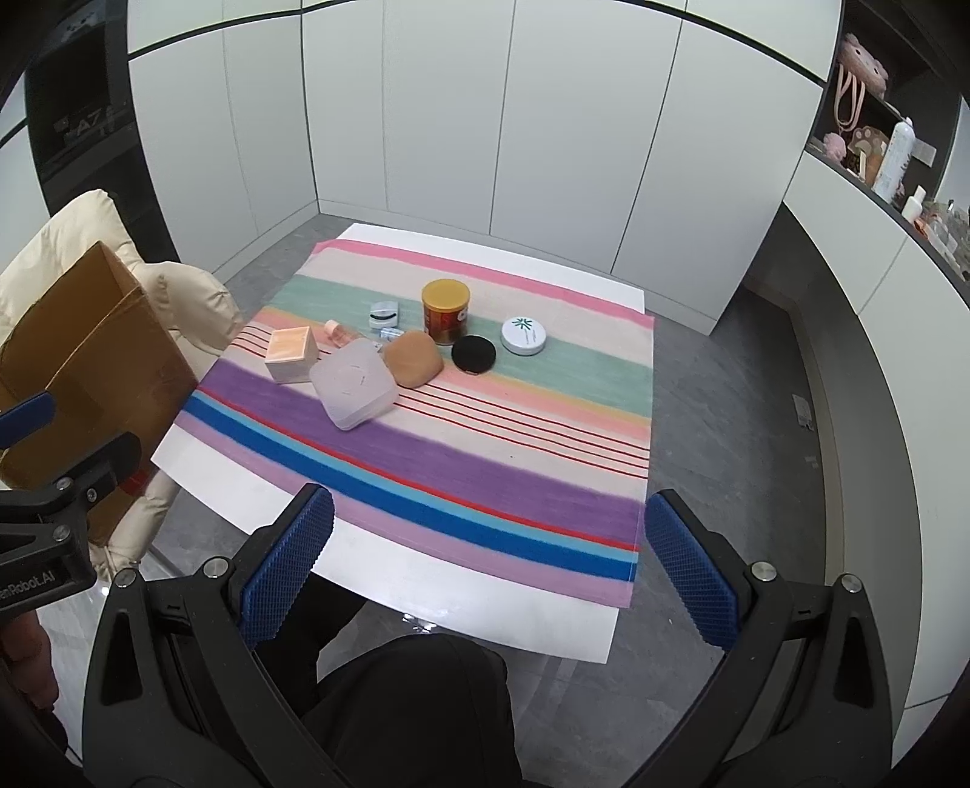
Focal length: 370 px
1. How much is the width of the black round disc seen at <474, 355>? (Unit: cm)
Just about 5.5cm.
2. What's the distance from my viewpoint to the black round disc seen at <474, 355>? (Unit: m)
I'd estimate 0.447m.
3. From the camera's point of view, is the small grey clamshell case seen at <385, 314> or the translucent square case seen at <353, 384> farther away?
Probably the small grey clamshell case.
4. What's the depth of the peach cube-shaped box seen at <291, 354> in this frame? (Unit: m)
Depth: 0.376m.
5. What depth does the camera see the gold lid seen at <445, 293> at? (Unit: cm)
I'd estimate 42.9cm.
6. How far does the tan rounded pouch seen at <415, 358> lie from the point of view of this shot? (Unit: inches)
Close to 16.4in.
